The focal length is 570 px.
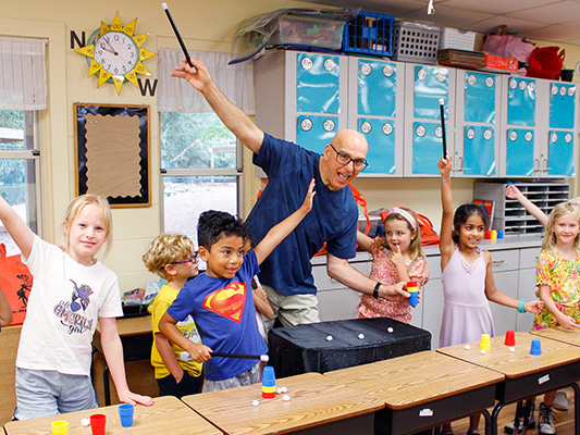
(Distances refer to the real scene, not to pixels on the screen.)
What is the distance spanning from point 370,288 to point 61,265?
1.48m

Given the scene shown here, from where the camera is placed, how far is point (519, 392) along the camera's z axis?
225 cm

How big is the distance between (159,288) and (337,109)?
5.73 ft

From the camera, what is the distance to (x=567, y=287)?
3.17 metres

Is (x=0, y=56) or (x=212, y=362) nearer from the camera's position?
(x=212, y=362)

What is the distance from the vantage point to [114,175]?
12.1ft

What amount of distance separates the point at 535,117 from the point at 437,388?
3.86 metres

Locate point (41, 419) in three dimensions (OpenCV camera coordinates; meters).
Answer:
(-0.72, 0.59, 1.65)

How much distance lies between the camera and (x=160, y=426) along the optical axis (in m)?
1.63

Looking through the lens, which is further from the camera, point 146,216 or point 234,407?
point 146,216

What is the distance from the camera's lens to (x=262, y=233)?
2455 millimetres

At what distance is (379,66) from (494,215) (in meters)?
1.86

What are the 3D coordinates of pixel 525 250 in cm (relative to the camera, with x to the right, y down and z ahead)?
(195, 28, 479)

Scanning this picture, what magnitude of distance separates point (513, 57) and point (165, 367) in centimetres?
401

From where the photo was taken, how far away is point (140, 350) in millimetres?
3186

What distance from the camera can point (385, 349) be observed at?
2.35 metres

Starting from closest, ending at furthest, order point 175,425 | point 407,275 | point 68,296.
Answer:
point 175,425 → point 68,296 → point 407,275

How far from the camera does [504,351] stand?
248 centimetres

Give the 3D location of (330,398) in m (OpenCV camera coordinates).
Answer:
(0.13, 0.59, 1.86)

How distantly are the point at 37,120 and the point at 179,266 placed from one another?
1.65m

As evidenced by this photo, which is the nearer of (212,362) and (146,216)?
(212,362)

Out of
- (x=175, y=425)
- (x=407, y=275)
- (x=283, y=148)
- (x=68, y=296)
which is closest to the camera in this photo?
(x=175, y=425)

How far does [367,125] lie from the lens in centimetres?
422
